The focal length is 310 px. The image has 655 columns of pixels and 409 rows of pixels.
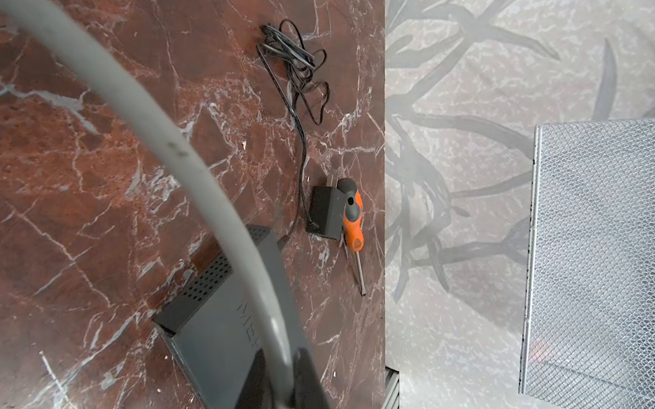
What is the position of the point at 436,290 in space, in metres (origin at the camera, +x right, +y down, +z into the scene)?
(0.198, 0.150, 0.626)

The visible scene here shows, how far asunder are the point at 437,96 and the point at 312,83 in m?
0.318

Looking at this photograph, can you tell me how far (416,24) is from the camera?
0.555m

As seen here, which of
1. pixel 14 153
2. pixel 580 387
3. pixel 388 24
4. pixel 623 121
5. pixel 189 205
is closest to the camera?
pixel 14 153

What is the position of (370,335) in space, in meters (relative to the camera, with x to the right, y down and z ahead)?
(0.066, 0.201, 0.536)

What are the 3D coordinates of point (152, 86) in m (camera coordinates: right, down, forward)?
(-0.104, -0.066, 0.168)

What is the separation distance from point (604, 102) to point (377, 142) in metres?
0.301

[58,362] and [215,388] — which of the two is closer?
[58,362]

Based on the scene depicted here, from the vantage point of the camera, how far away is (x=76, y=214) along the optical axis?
13.9 cm

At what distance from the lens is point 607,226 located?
48.7 cm

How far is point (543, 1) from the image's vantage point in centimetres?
48.3

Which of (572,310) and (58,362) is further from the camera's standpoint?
(572,310)

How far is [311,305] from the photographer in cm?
35.6

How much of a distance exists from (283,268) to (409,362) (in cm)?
53.0

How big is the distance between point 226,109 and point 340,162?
0.651 feet

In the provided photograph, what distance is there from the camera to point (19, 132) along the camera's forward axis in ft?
0.380

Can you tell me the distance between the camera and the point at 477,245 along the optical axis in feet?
1.907

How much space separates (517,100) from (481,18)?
13.4 cm

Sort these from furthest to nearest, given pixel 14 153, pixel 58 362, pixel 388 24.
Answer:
pixel 388 24, pixel 58 362, pixel 14 153

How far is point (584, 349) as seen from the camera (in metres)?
0.518

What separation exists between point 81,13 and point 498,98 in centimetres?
55.6

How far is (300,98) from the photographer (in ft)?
1.015
